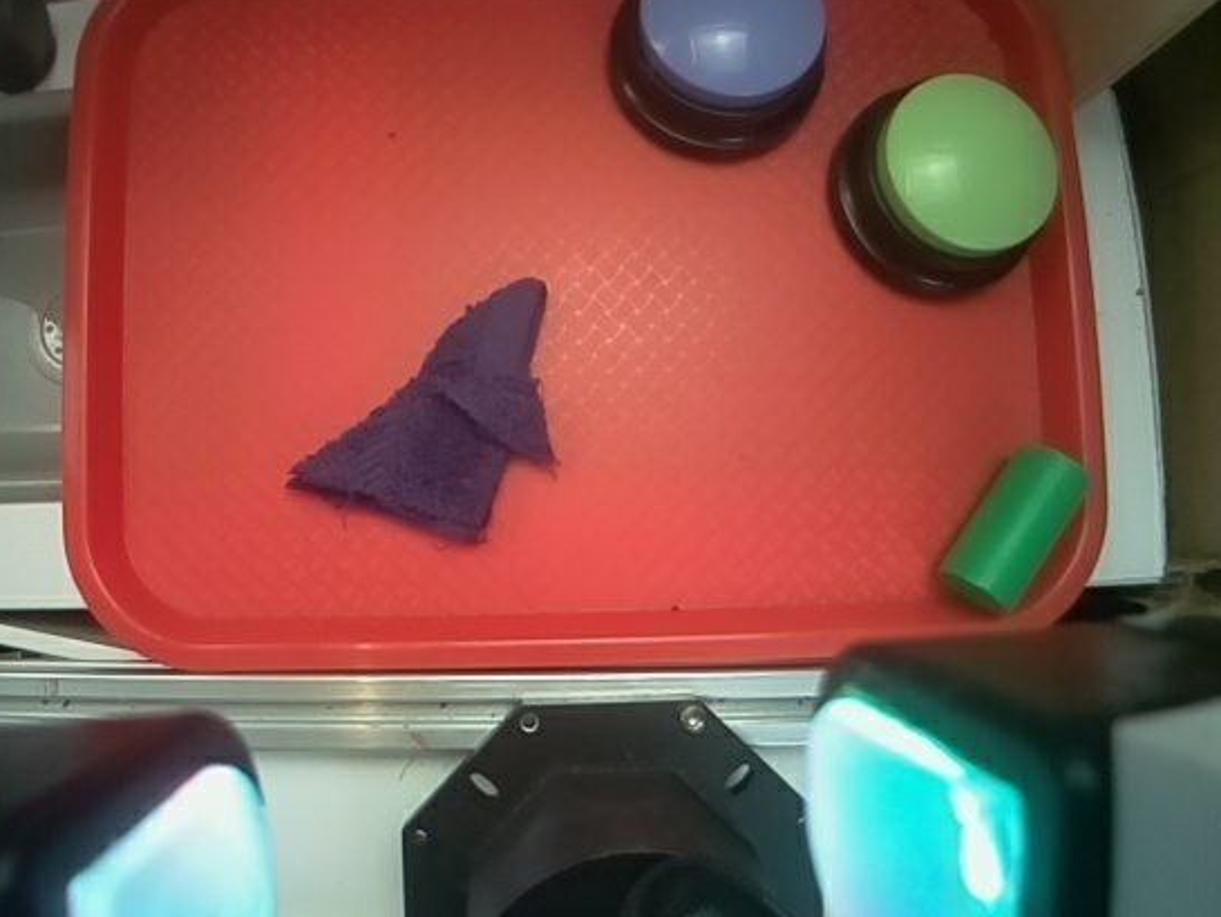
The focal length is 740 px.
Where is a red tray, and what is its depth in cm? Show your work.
Location: (204, 622)
Opposite edges: (65, 312), (1090, 312)
Size in pixels = 1090 − 65 = 1025 px
Actual size ≈ 41.2 cm
Depth = focal length × actual size ÷ size in pixels = 740 × 41.2 ÷ 1025 = 29.7 cm
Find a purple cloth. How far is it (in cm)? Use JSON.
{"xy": [441, 428], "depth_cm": 27.2}
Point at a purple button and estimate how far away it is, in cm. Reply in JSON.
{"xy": [721, 39], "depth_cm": 27.3}
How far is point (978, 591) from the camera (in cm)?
27.7
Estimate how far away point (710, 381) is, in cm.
29.4
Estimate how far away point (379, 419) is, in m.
0.279
